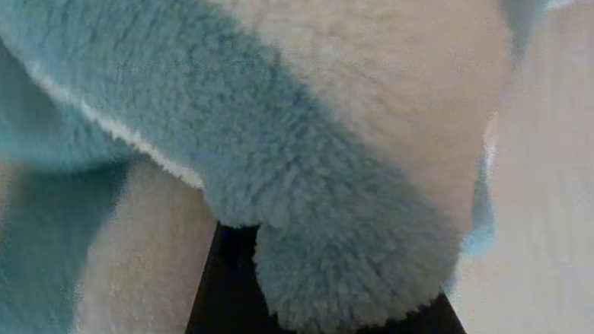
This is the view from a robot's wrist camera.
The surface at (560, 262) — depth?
around 7.8 inches

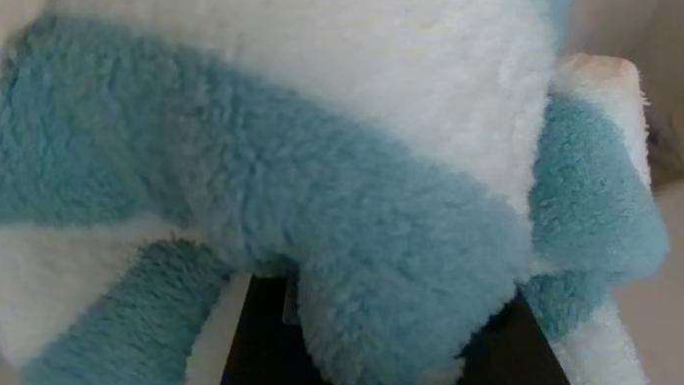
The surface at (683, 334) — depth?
around 20.8 inches

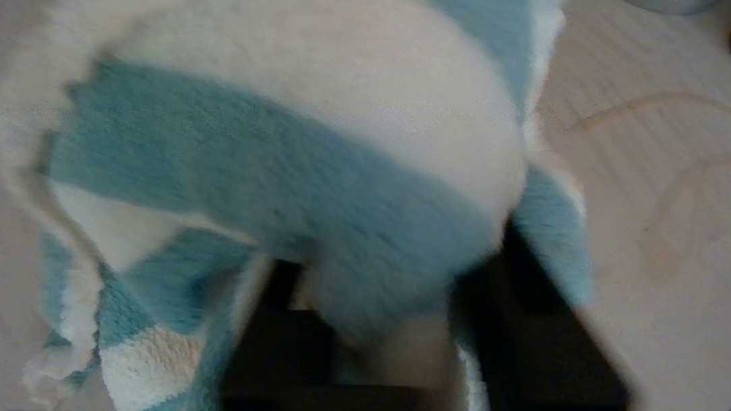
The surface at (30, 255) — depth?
around 9.0 inches

